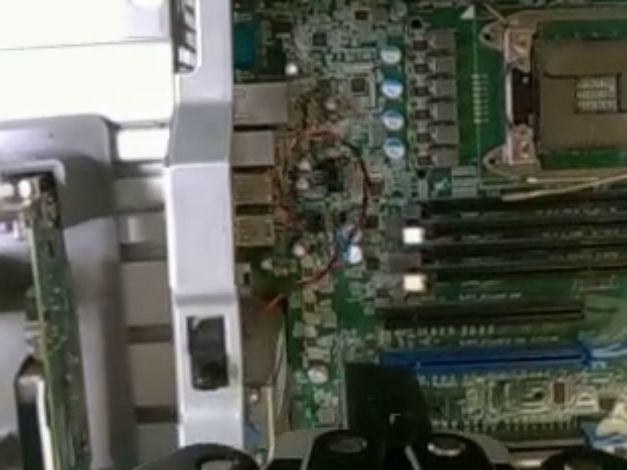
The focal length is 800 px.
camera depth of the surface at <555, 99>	35.3 centimeters
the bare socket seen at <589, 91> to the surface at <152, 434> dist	25.9 centimeters
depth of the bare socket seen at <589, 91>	35.1 centimeters
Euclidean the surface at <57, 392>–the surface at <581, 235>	23.4 centimeters
